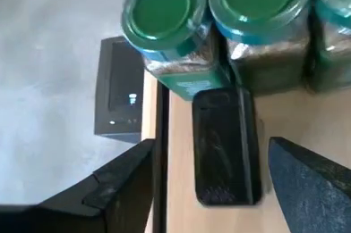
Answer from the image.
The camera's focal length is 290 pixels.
(1) Current distance from fingertips to the black tin @ (227,146) (inches)?
Solution: 1.1 inches
